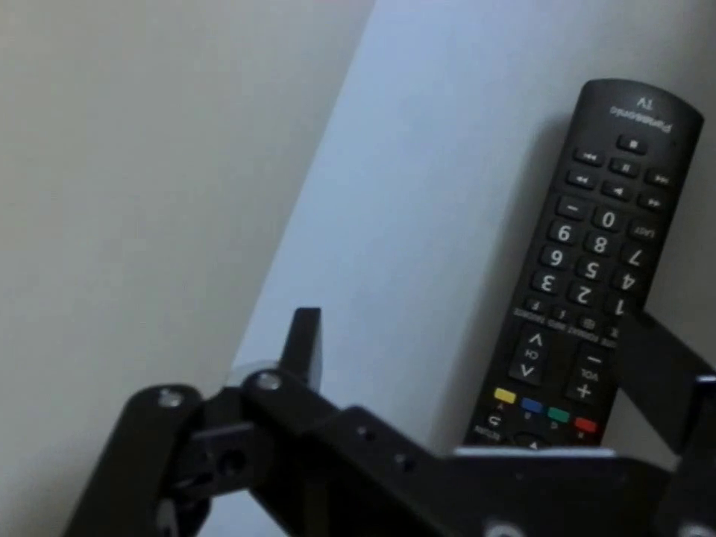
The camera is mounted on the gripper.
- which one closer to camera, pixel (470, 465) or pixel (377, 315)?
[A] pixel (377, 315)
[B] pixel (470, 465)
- [B] pixel (470, 465)
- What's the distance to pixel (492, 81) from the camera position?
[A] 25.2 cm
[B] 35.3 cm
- [A] 25.2 cm
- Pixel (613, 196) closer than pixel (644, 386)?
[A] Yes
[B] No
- [B] No
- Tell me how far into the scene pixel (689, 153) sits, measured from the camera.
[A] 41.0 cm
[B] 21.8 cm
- [B] 21.8 cm
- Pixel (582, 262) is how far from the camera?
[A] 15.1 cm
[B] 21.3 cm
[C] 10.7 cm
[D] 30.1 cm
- [B] 21.3 cm
